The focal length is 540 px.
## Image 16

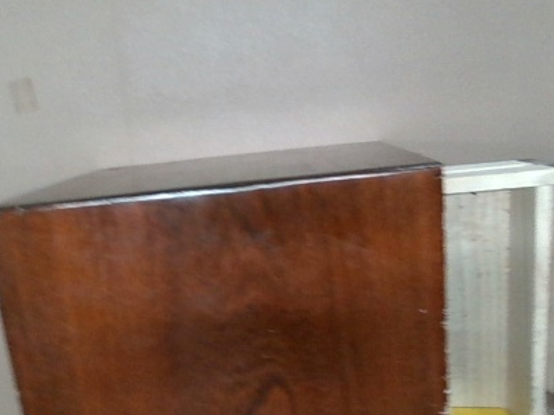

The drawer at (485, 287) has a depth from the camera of 40.4 cm.
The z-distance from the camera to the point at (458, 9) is 47.5 cm.
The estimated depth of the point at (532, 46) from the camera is 48.0 cm.
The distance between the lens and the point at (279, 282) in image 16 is 29.9 cm.
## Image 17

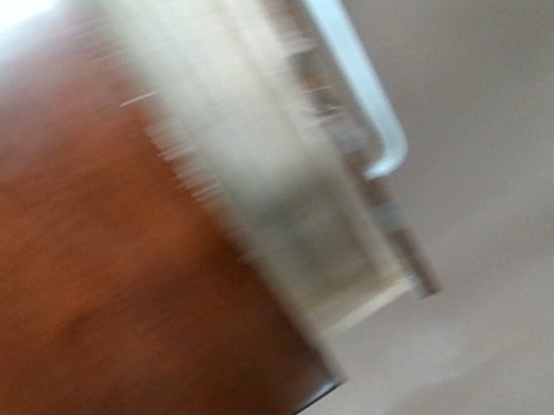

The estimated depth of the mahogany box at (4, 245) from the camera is 27.8 cm.
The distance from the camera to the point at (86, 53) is 26.2 cm.
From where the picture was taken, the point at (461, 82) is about 53.2 cm away.
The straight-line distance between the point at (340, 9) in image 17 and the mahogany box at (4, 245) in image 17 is 34.9 cm.
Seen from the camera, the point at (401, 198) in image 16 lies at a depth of 29.1 cm.
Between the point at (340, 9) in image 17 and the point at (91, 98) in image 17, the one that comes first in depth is the point at (91, 98) in image 17.
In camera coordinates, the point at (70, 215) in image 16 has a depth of 29.3 cm.
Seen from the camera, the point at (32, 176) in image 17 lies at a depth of 27.2 cm.
